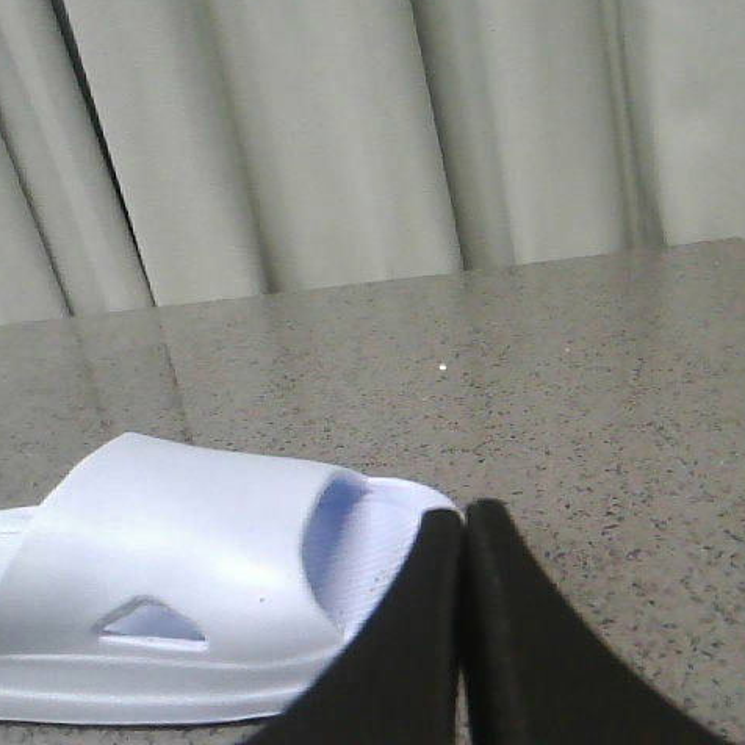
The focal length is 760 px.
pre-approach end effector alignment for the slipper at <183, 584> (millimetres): left by 78 and down by 65
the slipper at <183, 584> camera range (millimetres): 216
